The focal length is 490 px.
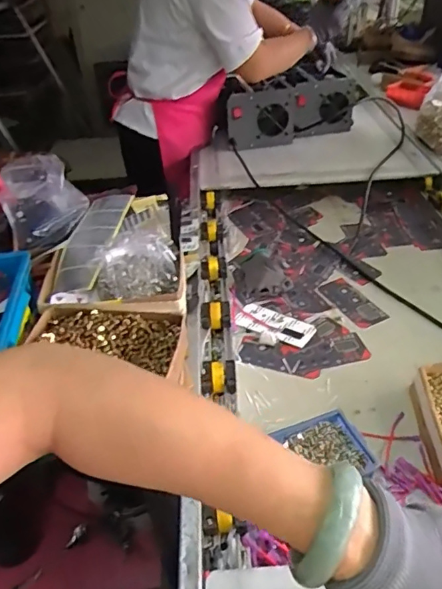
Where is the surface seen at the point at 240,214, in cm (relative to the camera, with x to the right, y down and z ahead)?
(5.2, -20.9, 126.9)

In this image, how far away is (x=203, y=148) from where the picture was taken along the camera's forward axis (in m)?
1.38

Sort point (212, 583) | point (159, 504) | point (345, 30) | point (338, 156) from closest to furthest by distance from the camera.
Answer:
point (212, 583) → point (159, 504) → point (338, 156) → point (345, 30)

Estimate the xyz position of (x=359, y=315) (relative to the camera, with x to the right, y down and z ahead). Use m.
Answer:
(0.262, 0.040, 0.917)

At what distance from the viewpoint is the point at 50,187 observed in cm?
96.2

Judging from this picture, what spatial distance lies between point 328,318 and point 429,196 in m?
0.50

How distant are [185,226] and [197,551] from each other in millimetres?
678

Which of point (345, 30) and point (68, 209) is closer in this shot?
point (68, 209)

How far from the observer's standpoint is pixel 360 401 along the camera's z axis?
2.484 feet

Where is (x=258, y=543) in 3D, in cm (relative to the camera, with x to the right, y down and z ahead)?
(4.4, 28.8, 56.7)

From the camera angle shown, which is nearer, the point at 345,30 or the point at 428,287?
the point at 428,287

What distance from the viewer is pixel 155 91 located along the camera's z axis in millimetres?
1294

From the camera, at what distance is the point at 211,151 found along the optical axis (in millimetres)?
1370

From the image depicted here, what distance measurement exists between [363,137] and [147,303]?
934 millimetres

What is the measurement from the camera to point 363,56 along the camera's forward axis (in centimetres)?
197.7

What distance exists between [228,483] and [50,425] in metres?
0.10

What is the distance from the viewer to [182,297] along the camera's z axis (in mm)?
778

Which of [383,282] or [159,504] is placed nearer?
[159,504]

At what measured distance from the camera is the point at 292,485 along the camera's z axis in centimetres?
27.2

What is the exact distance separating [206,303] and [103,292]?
18.0 centimetres

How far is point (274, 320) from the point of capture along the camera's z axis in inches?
36.15

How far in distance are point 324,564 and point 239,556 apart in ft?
1.07

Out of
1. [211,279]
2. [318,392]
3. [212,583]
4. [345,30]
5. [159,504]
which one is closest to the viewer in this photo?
[212,583]
